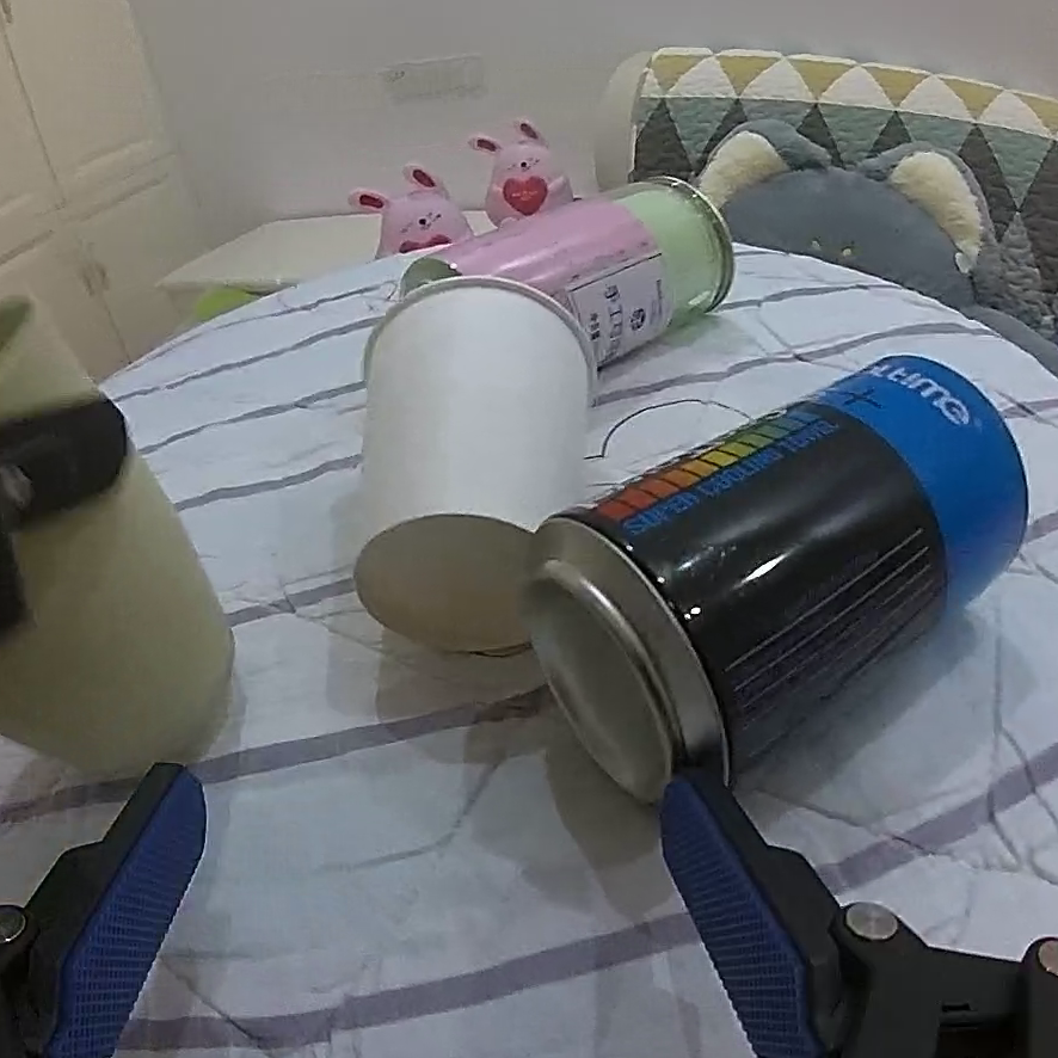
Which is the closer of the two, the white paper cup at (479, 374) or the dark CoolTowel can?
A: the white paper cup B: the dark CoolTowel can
B
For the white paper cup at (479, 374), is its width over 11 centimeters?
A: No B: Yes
A
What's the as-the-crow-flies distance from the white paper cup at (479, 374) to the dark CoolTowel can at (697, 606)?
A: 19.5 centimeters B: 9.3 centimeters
B
